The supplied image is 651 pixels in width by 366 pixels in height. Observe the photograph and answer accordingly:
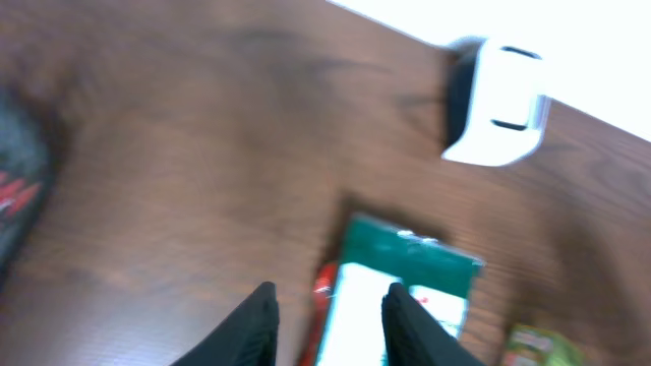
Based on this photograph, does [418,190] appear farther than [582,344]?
No

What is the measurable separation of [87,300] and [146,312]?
0.044m

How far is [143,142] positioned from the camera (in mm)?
291

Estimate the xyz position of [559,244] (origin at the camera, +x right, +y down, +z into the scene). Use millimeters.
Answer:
(310, 83, 437)

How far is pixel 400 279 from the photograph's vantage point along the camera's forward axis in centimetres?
29.6

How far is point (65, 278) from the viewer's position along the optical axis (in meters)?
0.253

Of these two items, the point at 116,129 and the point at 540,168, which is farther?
the point at 540,168

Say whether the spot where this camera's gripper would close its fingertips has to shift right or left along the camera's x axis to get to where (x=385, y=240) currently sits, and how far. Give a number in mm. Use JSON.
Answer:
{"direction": "right", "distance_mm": 53}

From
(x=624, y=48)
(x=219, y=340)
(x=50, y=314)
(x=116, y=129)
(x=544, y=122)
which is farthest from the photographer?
(x=544, y=122)

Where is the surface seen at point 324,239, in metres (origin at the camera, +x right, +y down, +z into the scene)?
(-0.003, 0.056, 0.330)

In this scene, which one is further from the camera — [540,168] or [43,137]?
[540,168]

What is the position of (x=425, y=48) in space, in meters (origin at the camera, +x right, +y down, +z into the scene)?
(0.127, -0.174, 0.426)

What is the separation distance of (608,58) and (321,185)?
401mm

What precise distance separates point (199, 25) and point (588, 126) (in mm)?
568

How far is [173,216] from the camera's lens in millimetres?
287

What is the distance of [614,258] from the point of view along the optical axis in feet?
1.538

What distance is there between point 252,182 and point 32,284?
0.183 m

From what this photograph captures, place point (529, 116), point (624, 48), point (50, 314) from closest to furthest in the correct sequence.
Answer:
point (50, 314) < point (529, 116) < point (624, 48)

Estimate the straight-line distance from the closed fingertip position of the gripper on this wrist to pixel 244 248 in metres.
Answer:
0.222

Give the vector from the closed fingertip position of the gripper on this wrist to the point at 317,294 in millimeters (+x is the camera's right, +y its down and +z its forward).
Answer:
(-8, 69, 210)

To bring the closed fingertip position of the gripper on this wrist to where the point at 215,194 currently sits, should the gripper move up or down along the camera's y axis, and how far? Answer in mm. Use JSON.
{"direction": "up", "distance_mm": 23}

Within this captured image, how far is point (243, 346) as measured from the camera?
63 mm

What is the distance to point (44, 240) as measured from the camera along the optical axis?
0.253 metres

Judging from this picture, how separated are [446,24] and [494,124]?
0.481 ft

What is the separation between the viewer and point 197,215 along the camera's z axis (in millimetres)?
294

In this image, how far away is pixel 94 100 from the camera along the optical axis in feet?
0.931

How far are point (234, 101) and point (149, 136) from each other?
8.5 cm
